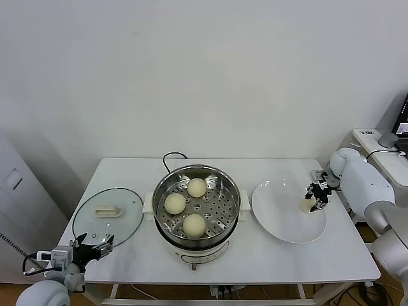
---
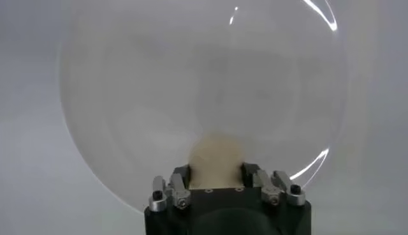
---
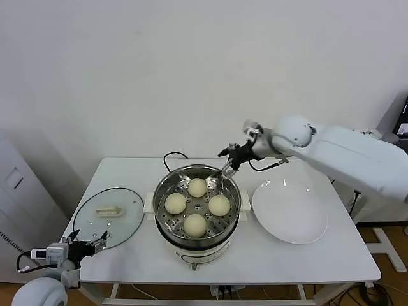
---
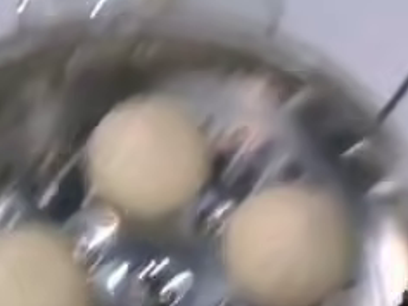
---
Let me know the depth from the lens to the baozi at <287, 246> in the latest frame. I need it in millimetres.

About 298 mm.

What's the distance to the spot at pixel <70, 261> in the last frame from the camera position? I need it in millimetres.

About 309 mm.

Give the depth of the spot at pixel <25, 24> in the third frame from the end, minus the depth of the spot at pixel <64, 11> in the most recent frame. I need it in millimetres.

-406 mm.

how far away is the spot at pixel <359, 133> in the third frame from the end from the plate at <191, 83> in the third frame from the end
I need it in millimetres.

About 225 mm.

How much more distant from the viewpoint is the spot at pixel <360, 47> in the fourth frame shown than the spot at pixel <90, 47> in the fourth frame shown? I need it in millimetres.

About 249 mm.

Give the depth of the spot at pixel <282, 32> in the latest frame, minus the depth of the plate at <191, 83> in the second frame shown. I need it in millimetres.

383 mm.

